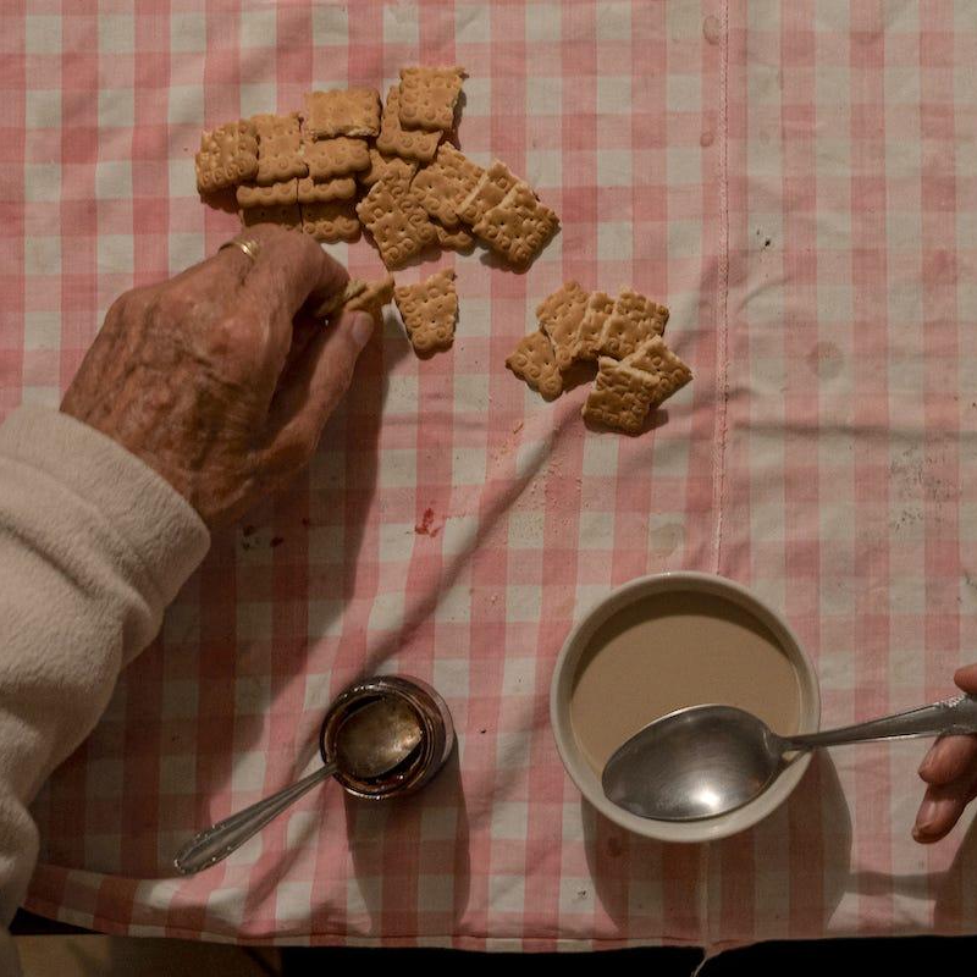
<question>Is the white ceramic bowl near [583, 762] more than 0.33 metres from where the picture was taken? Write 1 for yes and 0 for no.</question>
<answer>1</answer>
